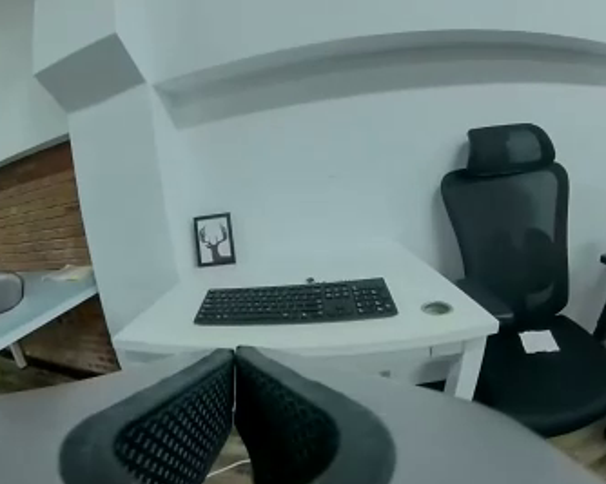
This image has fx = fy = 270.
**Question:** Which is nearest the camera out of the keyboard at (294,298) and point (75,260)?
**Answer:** The keyboard at (294,298).

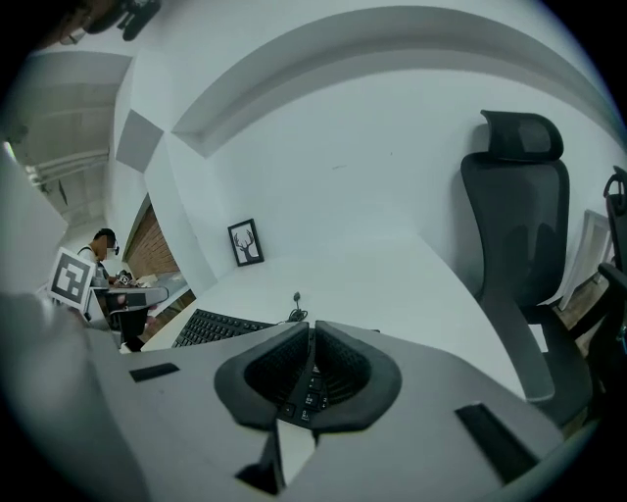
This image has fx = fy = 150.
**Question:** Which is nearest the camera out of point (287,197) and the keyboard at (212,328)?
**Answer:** The keyboard at (212,328).

